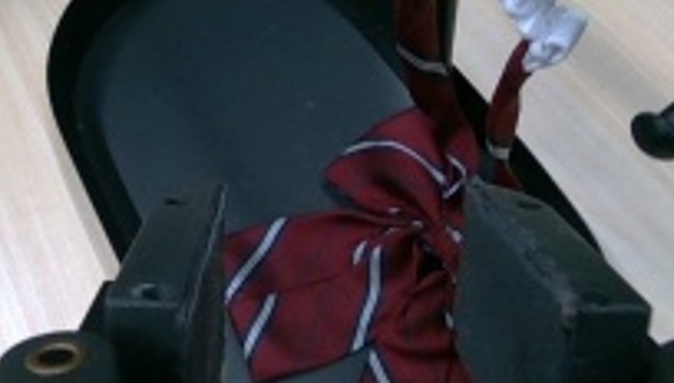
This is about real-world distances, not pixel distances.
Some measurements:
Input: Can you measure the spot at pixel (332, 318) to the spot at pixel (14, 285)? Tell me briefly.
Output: My estimate is 0.138 m.
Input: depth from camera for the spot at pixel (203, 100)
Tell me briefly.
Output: Looks like 0.331 m.
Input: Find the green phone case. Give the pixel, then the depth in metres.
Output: I can't find the green phone case in this picture.
